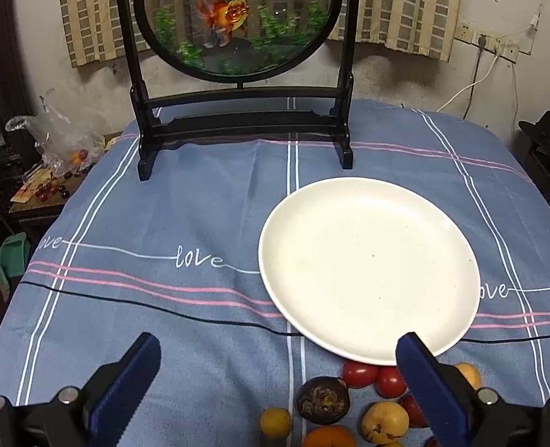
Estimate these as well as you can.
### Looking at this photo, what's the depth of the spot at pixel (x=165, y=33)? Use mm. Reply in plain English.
It's about 352 mm away.

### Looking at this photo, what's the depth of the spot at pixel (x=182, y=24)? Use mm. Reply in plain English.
It's about 346 mm away.

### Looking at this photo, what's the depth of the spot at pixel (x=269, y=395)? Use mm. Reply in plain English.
It's about 227 mm away.

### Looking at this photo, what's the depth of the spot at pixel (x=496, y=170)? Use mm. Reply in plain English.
It's about 452 mm away.

